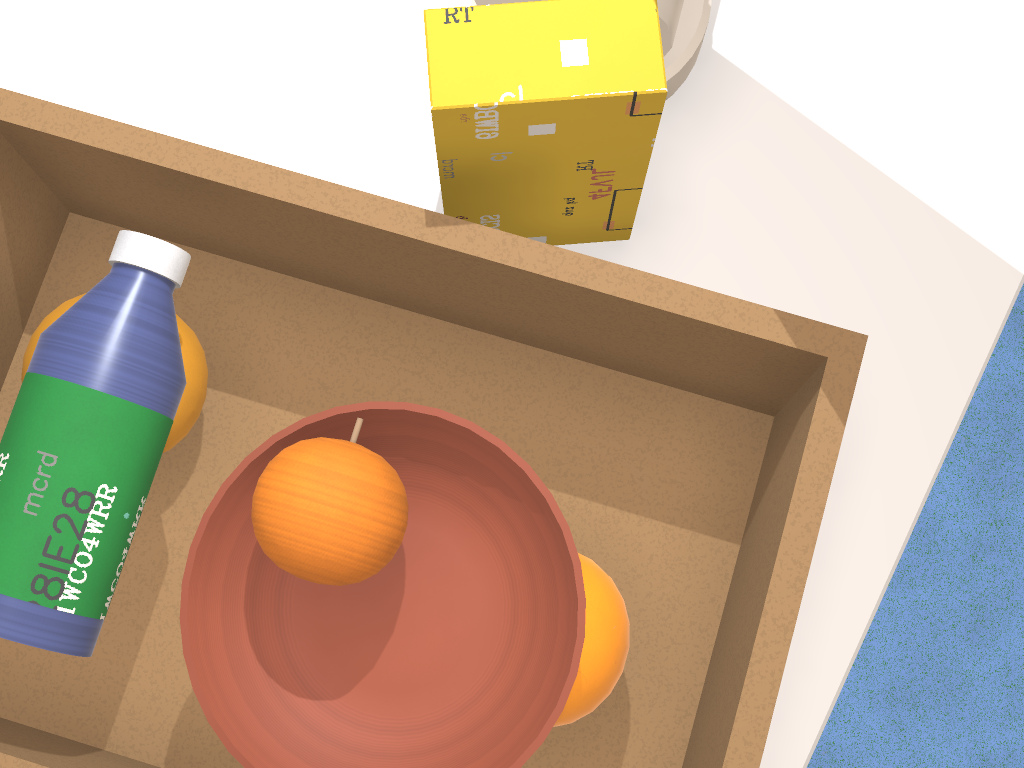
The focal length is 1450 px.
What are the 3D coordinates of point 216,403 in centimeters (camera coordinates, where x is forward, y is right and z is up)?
(68.2, -14.0, -0.9)

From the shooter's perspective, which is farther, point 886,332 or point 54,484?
point 886,332

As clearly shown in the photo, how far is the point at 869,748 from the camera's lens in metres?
1.423

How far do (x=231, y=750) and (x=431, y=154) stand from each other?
30.6 cm

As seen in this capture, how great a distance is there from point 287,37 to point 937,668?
100.3cm

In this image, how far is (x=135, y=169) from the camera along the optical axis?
600mm

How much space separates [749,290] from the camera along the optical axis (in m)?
0.699

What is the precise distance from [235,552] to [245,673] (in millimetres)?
48

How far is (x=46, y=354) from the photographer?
0.553m

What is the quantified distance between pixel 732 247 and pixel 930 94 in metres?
0.129

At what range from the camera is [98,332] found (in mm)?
552

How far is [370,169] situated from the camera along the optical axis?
0.712 m

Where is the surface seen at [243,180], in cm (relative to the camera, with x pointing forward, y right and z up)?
(58.3, -10.8, 8.2)

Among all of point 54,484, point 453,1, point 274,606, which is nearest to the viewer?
point 54,484

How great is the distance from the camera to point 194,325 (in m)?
0.691

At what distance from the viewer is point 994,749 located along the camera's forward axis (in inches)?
56.02

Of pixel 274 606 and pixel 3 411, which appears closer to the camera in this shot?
pixel 274 606

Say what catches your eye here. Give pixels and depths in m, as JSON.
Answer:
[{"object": "box", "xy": [546, 114], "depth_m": 0.547}]
